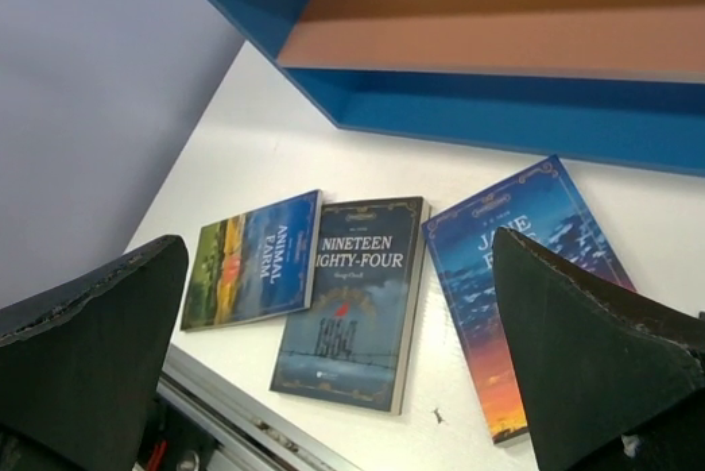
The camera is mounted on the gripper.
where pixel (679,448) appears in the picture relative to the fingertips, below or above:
below
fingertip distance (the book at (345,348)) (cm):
39
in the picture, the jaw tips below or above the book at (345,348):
above
